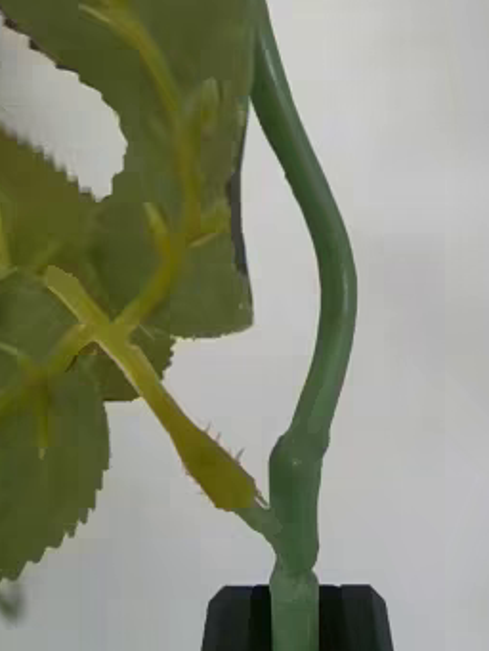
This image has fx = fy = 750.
What's the depth of the spot at x=398, y=531 in this frame? 30 centimetres
Judging from the image, how far is the spot at x=430, y=556 from the spot at x=409, y=462? 4 centimetres
depth of the spot at x=474, y=75 24 centimetres
Let me know the depth of the spot at x=264, y=558. 31 centimetres
please estimate depth for the spot at x=409, y=462 29 centimetres
